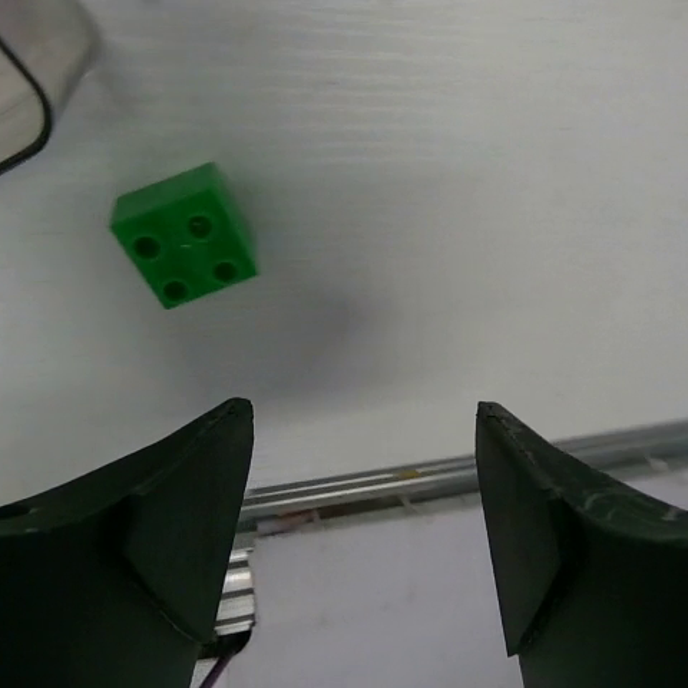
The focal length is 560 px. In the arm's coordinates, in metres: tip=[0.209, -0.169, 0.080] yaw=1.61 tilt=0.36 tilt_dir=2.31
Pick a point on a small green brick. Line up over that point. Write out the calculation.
Small green brick: at (181, 228)
Going straight down, the gripper lands at: (315, 282)
Offset right in the image ≈ -0.039 m
Offset up in the image ≈ 0.037 m
Image right, in the arm's axes = (cos(yaw), sin(yaw)) = (cos(1.61), sin(1.61)) = (-0.039, 0.999)
Image up, in the arm's axes = (-sin(yaw), cos(yaw)) = (-0.999, -0.039)
Move = offset right × image right + offset up × image up = -0.039 × (-0.039, 0.999) + 0.037 × (-0.999, -0.039) = (-0.035, -0.040) m
New position = tip + move = (0.209, -0.169) + (-0.035, -0.040) = (0.174, -0.209) m
Distance to move = √((-0.035)² + (-0.040)²) = 0.053 m
Lined up before the move (within 0.02 m)? 0.053 ≥ 0.02, so no
